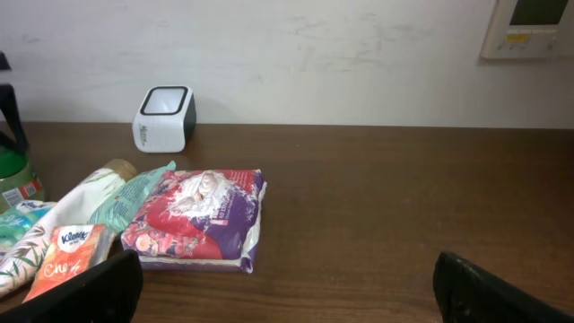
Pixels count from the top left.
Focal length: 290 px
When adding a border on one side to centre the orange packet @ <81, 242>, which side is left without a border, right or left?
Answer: Right
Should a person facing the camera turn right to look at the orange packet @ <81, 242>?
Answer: Yes
